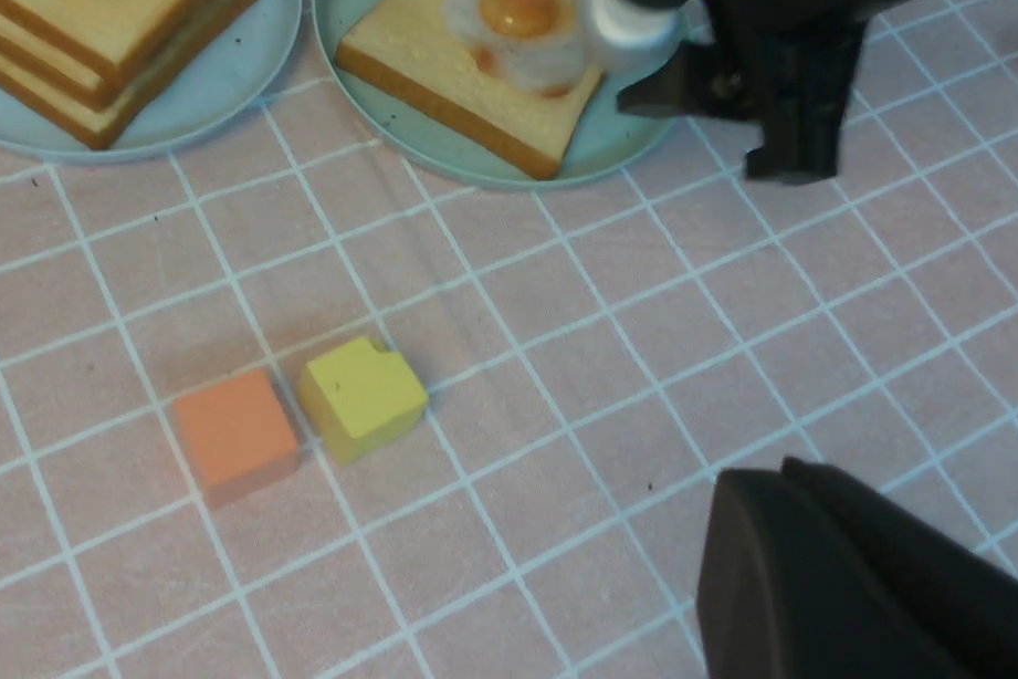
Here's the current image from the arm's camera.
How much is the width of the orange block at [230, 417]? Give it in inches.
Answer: 1.5 in
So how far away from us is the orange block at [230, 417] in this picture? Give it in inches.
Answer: 14.5 in
